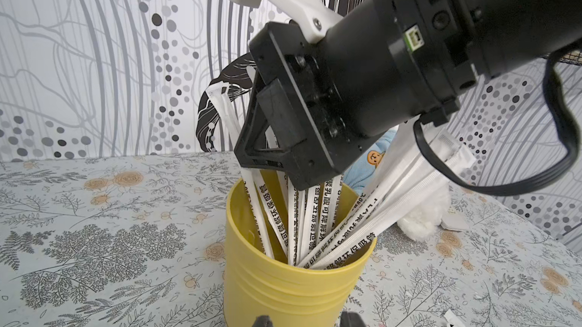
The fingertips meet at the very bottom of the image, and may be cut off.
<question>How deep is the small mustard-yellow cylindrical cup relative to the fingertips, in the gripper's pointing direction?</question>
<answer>2.1 inches</answer>
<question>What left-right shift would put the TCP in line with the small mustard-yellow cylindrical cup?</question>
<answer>left 0.1 inches</answer>
